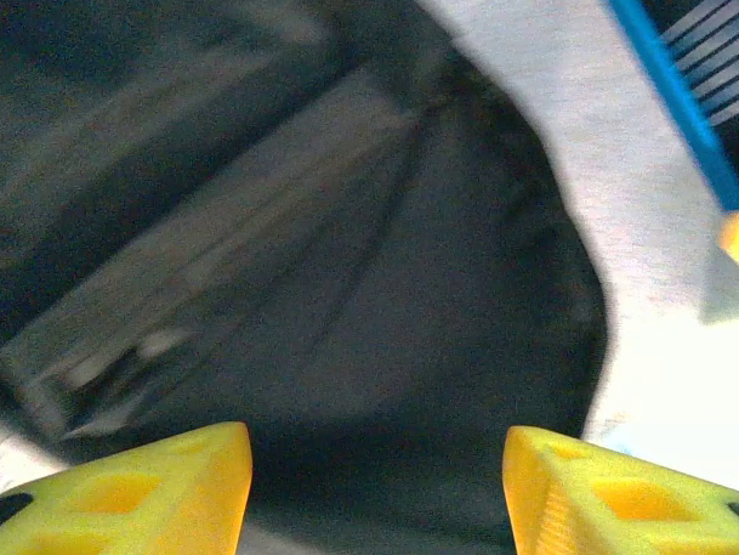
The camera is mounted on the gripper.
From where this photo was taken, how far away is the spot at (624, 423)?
Around 351mm.
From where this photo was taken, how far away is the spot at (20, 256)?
Around 182mm.
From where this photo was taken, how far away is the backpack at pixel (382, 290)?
Around 251mm.
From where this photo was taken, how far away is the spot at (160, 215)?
Around 197mm.
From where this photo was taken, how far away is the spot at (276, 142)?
Around 216mm.
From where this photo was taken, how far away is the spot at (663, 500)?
Around 67mm.
